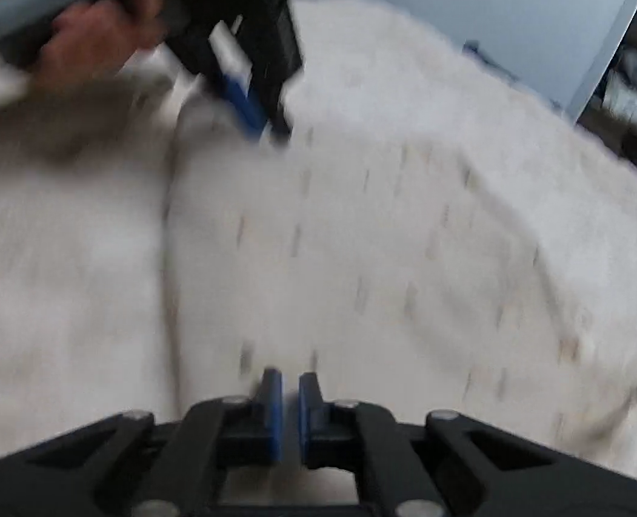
The estimated depth of point (218, 79) from the camera is 26 cm.
The estimated depth of point (279, 59) from the camera is 24 cm.
The estimated depth of point (330, 8) from the camera is 102 cm.
The estimated depth of point (593, 45) from the camera is 177 cm.
The estimated depth of point (484, 52) from the camera is 210 cm.
The estimated depth of point (514, 41) from the camera is 199 cm.
